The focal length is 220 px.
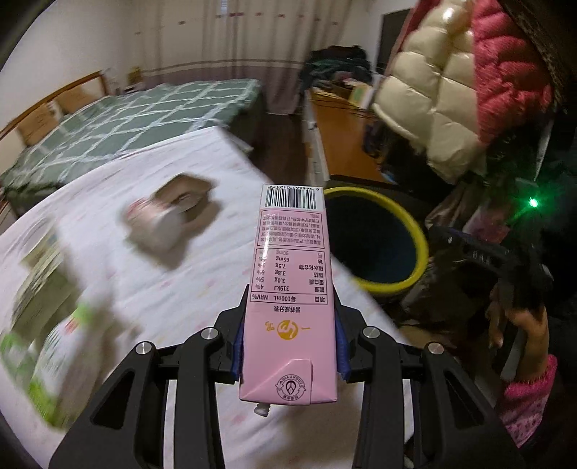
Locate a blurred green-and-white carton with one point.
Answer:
[61, 361]

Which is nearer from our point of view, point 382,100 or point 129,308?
point 129,308

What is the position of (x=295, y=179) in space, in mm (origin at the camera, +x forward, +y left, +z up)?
(1698, -74, 450)

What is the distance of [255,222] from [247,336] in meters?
0.205

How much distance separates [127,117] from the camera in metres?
1.087

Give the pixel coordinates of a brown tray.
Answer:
[188,195]

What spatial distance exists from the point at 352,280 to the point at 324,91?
196.0 centimetres

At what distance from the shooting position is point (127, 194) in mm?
288

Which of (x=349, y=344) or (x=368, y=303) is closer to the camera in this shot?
(x=349, y=344)

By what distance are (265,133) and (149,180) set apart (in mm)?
2212

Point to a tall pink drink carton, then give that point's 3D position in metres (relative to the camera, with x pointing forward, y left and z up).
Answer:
(292, 253), at (0.101, -0.003, -0.007)

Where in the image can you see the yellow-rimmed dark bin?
(420, 238)

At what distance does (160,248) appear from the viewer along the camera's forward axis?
23.1 cm

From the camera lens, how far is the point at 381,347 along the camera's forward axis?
6.5cm

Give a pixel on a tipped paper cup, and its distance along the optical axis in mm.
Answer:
[155,220], 205 mm

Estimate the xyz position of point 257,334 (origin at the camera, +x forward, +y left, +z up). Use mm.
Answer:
(79, 11, -37)

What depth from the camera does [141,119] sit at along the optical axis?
3.343 feet

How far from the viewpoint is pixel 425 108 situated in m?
0.361

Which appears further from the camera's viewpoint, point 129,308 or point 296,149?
point 296,149

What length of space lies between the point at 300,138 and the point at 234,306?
2.327 meters

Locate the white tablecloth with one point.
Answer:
(202, 289)

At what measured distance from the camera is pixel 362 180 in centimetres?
70.9

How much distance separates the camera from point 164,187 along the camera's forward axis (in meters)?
0.264
